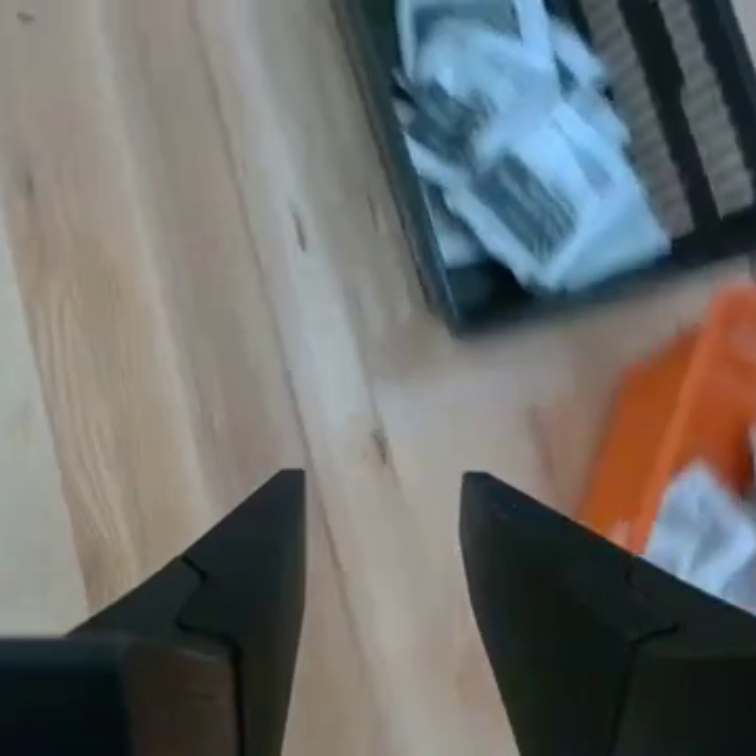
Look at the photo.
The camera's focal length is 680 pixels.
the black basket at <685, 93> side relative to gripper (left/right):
Right.
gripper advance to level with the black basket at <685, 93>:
5.1 inches.
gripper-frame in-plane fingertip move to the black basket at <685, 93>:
4.0 inches to the right / 2.6 inches up.
